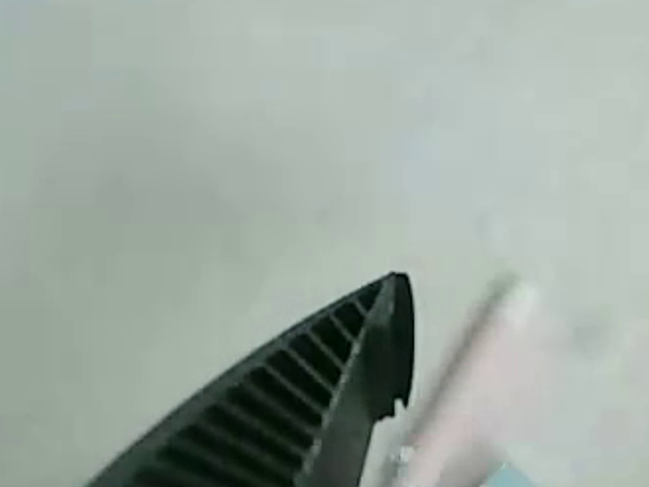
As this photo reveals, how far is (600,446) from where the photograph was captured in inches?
10.45

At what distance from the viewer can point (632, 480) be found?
10.29 inches

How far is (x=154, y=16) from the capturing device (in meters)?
0.336

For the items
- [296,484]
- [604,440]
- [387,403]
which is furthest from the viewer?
[604,440]

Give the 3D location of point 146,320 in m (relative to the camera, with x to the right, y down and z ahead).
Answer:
(-0.057, 0.024, 0.305)

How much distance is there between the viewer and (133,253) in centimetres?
31.2

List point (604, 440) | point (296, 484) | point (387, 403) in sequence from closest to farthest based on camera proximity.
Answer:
point (296, 484) → point (387, 403) → point (604, 440)

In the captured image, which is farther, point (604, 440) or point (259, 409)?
point (604, 440)

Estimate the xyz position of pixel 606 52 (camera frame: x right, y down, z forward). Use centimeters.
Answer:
(9.8, -6.7, 29.7)

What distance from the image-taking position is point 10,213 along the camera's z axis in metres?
0.325

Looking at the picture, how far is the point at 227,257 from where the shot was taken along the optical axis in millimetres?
305

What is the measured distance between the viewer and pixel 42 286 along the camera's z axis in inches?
12.41

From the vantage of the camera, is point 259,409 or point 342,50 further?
point 342,50

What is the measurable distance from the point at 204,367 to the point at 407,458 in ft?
0.234

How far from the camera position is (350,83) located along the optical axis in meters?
0.313

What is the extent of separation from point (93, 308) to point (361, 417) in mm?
202

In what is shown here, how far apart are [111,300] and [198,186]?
0.152ft

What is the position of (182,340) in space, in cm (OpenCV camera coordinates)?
(-4.5, 3.1, 30.0)

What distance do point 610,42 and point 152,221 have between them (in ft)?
0.557

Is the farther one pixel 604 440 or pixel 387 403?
pixel 604 440

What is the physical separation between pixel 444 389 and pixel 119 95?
15.6 cm

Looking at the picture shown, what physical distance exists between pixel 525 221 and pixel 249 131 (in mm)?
102

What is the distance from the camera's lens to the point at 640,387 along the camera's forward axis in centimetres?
26.7
